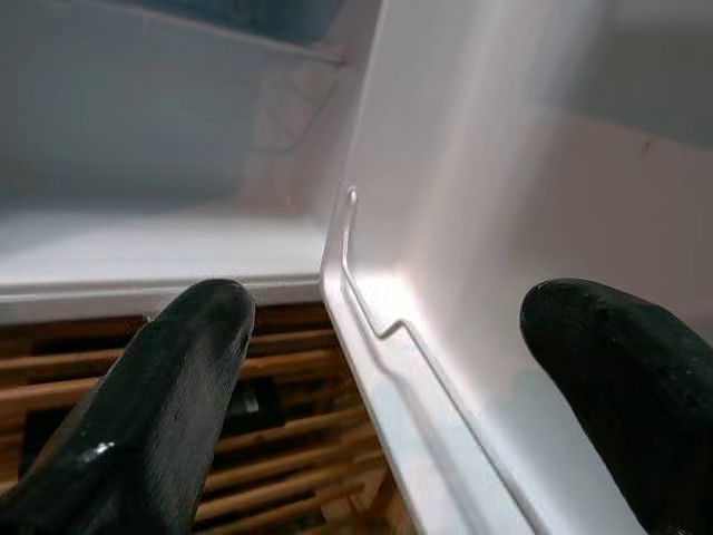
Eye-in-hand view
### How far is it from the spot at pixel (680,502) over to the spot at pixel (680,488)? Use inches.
0.1

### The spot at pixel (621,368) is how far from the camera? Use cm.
7.1

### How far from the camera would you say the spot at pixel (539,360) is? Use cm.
9.9

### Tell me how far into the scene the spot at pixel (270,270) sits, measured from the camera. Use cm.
39.7

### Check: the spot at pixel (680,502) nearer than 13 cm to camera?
yes

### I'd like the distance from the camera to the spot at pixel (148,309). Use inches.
14.7

